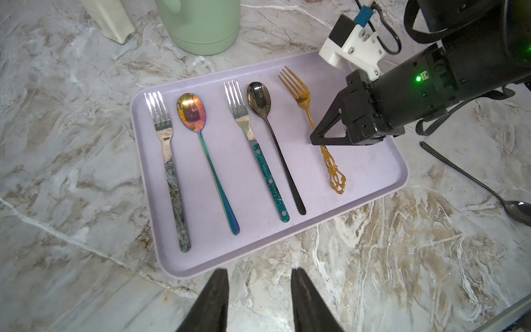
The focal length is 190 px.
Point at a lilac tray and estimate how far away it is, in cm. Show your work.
Position in the image: (373, 166)
Edges: (223, 72), (291, 235)
Span in the image = √((291 − 223)² + (235 − 72)²) = 177 px
Actual span ≈ 27.0 cm
Depth = focal length × actual span ÷ span in the image = 190 × 27.0 ÷ 177 = 29.0 cm
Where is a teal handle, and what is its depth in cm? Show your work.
Position in the image: (281, 208)
Edges: (254, 144), (287, 222)
Span in the image = √((287 − 254)² + (222 − 144)²) = 85 px
Actual span ≈ 11.5 cm
Depth = focal length × actual span ÷ span in the image = 190 × 11.5 ÷ 85 = 25.7 cm
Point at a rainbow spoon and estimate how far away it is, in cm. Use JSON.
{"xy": [190, 108], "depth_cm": 27.4}
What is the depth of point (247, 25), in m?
0.365
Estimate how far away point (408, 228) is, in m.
0.276
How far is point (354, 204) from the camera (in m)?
0.276
